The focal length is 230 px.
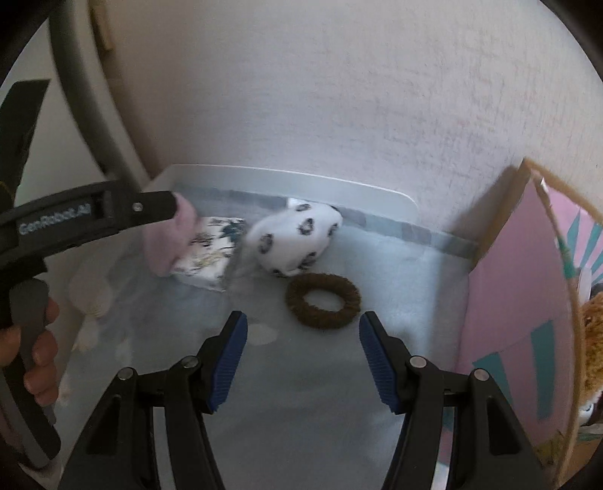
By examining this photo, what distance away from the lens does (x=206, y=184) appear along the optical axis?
0.232 m

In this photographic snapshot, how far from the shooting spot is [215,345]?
8.5 centimetres

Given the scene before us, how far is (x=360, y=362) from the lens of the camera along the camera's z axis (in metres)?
0.136

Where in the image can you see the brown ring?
[323, 300]

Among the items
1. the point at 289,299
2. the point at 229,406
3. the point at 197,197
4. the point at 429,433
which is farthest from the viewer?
the point at 197,197

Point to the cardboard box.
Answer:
(509, 287)

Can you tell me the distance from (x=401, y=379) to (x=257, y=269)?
133mm

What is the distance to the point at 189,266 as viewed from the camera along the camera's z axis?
16.6 cm

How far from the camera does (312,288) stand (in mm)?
167

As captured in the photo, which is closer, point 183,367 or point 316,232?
point 183,367

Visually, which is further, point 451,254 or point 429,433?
point 451,254

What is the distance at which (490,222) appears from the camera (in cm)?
15.8

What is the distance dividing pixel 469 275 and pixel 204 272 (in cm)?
22.2

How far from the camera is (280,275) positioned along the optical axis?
0.171 m

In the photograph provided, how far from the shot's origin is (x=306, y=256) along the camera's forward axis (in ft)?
0.568

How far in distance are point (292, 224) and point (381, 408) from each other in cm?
14.3

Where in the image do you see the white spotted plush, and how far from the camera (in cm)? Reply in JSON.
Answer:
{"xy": [296, 238], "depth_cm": 16.9}

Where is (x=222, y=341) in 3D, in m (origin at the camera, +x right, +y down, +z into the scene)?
(-0.032, 0.036, 0.087)

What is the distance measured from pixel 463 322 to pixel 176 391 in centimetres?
18.6

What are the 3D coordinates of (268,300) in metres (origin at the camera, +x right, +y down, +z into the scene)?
(-0.023, 0.033, 0.163)
